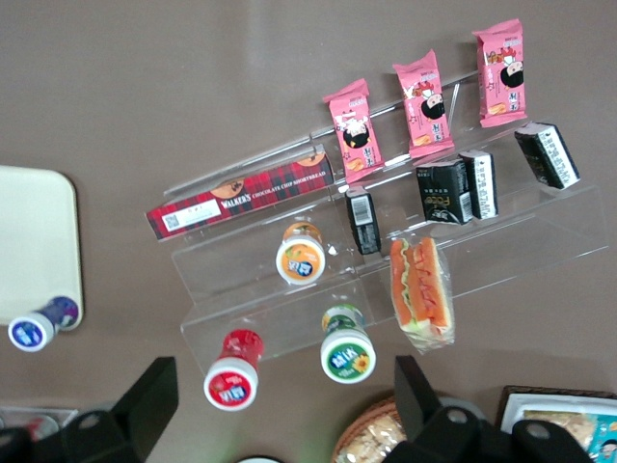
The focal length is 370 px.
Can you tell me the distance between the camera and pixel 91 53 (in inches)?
20.52

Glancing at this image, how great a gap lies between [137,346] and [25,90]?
1.422 feet

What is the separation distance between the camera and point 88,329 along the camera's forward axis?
2.074 ft

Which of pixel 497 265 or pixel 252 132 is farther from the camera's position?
pixel 497 265

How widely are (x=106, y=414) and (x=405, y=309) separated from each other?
0.968 ft

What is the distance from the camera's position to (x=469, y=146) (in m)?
0.536

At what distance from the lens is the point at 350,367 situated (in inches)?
14.89

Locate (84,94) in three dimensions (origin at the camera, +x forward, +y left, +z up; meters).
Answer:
(0.535, 0.332, 0.201)

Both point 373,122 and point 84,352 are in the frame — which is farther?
point 84,352

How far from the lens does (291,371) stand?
64.7 cm

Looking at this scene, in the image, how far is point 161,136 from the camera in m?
0.549

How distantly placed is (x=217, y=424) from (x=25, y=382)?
35.0 cm

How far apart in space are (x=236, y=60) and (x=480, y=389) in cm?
67.2

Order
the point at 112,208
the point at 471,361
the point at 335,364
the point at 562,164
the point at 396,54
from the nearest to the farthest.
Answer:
the point at 335,364 → the point at 562,164 → the point at 396,54 → the point at 112,208 → the point at 471,361

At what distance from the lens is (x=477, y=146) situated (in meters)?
0.536

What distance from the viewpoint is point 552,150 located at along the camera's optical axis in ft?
1.335

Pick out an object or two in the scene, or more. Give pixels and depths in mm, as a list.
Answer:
- red-capped cup (232, 381): 385 mm
- green-capped cup (347, 352): 374 mm
- sandwich (421, 292): 361 mm
- orange-capped cup (301, 258): 414 mm

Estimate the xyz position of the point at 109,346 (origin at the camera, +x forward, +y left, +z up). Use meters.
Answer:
(0.640, 0.353, -0.199)
